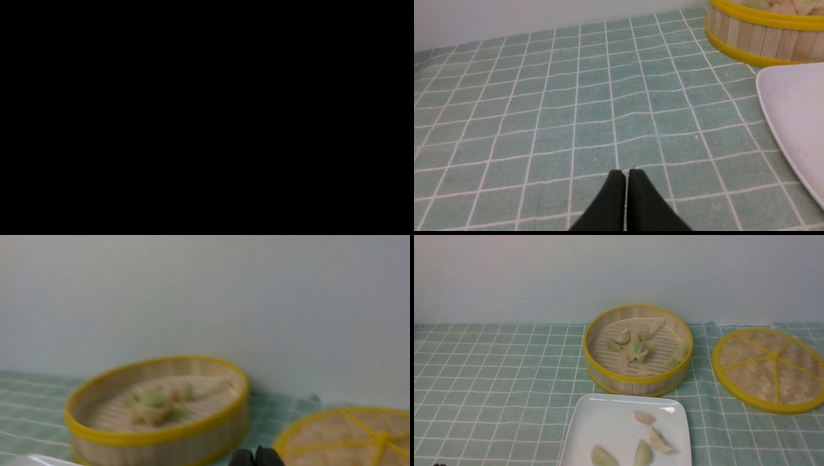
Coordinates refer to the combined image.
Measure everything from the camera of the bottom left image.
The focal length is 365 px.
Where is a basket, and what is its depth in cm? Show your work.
Position in the image: (158, 449)
Opposite edges: (70, 435), (248, 400)
Apparent span = √((248 − 70)² + (435 − 400)²) = 181 px
Physical span ≈ 23.7 cm
Depth = focal length × physical span ÷ apparent span = 365 × 23.7 ÷ 181 = 47.8 cm
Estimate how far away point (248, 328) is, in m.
0.601
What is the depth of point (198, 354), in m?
0.652
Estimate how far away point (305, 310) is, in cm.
56.0
